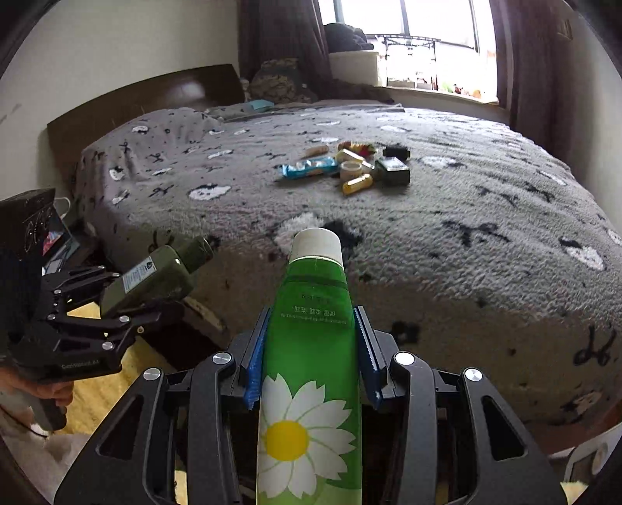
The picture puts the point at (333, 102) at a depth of 56.0 inches.
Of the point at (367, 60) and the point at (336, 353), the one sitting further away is the point at (367, 60).
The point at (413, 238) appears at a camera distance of 8.8 inches.
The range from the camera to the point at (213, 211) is 13.2 inches.
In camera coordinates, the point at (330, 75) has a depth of 57.6 inches.
